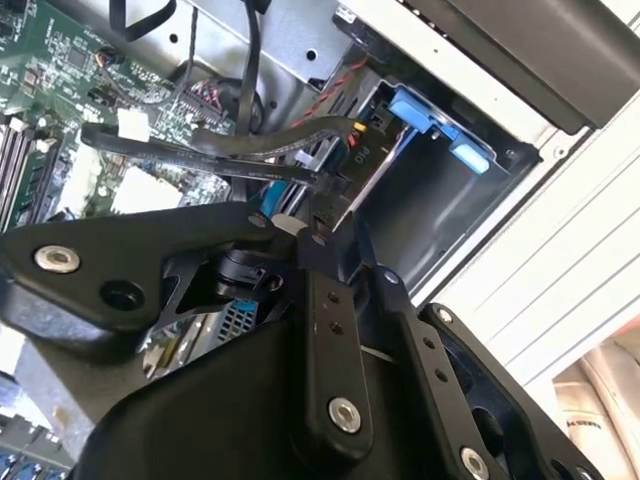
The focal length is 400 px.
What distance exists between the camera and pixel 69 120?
0.965ft

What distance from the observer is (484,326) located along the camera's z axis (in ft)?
1.321

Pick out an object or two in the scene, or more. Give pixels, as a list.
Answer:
- flat black disk wire [199,150]

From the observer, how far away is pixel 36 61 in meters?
0.277

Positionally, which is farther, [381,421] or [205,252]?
[205,252]

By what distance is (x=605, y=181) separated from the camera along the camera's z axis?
1.080 ft

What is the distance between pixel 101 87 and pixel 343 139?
8.59 inches

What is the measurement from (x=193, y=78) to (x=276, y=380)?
0.266 meters

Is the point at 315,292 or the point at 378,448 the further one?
the point at 315,292

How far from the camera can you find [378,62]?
0.174m

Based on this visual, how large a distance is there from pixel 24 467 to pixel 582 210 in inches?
19.76

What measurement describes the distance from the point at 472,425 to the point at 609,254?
1.222 feet

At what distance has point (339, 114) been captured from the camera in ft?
0.640

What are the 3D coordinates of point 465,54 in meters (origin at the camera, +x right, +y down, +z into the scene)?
(0.049, -0.062, 0.133)

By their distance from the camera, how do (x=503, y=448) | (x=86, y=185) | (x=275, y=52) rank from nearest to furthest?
(x=503, y=448), (x=275, y=52), (x=86, y=185)

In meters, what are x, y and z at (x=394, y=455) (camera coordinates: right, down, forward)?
(0.013, 0.037, 0.069)

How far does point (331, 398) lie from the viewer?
0.067m

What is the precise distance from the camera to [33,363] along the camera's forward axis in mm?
64
